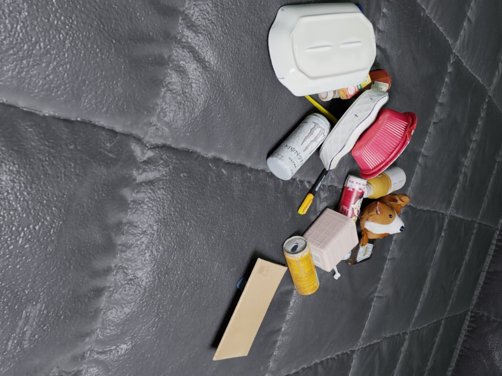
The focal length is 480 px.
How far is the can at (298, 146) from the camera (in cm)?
94.5
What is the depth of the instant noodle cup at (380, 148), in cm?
111.6
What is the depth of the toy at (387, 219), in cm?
127.8
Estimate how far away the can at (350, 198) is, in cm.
118.9
